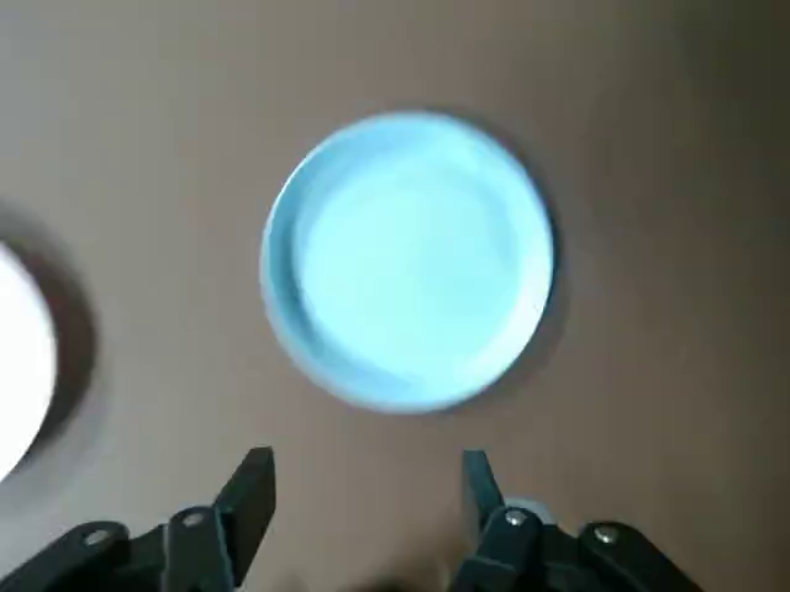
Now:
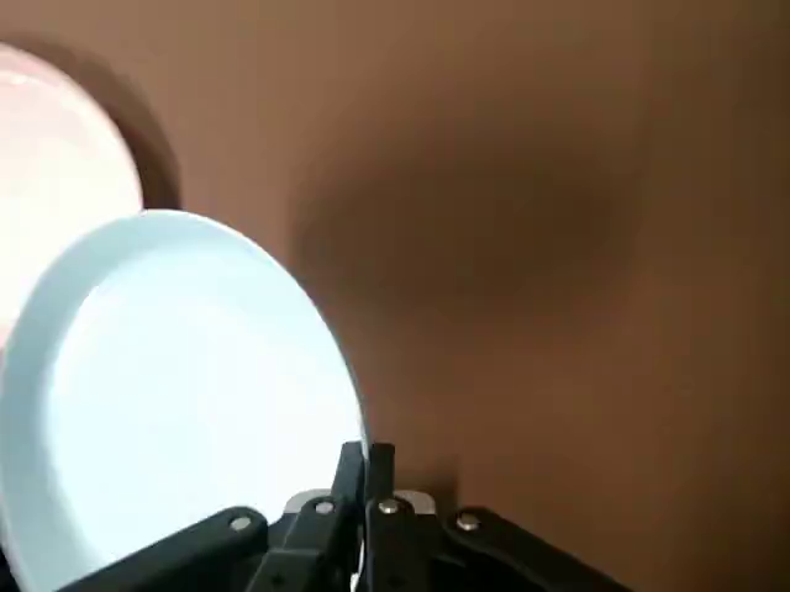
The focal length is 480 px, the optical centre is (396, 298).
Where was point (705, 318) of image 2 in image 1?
[686, 261]
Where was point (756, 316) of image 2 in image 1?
[738, 242]
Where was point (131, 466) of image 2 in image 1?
out of view
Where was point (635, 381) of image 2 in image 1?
[639, 350]
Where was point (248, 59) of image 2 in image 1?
[128, 143]
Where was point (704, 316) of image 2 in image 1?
[684, 259]
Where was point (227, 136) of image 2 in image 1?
[127, 224]
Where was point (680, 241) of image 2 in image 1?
[629, 189]
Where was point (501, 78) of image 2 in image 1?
[388, 86]
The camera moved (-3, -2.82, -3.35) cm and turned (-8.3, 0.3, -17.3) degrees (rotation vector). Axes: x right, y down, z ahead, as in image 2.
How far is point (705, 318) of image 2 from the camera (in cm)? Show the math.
In image 1: (686, 261)
Lens distortion: small
With the camera's turn undone = (686, 261) rotated by (8.3, -0.3, 17.3) degrees = (693, 280)
Parallax in y = 280 - 318 = -38 px
Pixels from centre = 280 - 298 = -18 px
Depth = (focal length × move down - pixels from centre × move ahead) / parallax = (480 × (-2.82) - (-18) × (-3.35)) / (-38) = (-1353.6 - 60.3) / (-38) = -1413.9 / (-38) = 37.2 cm
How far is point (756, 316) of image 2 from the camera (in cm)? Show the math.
In image 1: (738, 242)
Lens distortion: small
With the camera's turn undone = (738, 242) rotated by (8.3, -0.3, 17.3) degrees = (750, 278)
Parallax in y = 278 - 316 = -38 px
Pixels from centre = 278 - 298 = -20 px
Depth = (focal length × move down - pixels from centre × move ahead) / parallax = (480 × (-2.82) - (-20) × (-3.35)) / (-38) = (-1353.6 - 67) / (-38) = -1420.6 / (-38) = 37.4 cm
